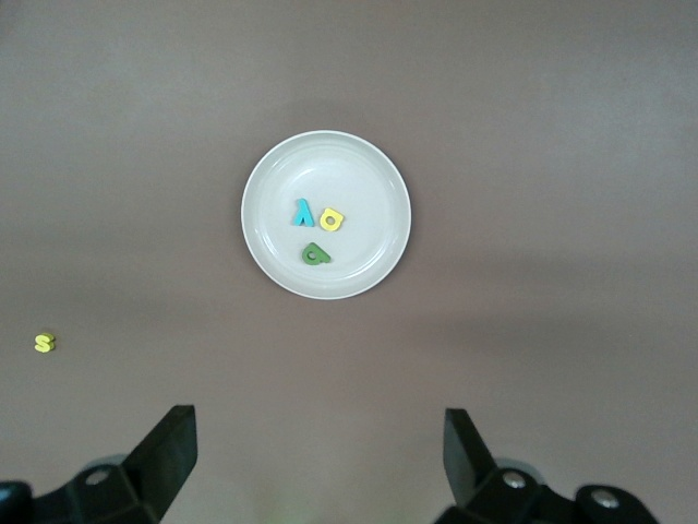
The width of the plate is 198 mm.
The plate sits 499 mm from the camera.
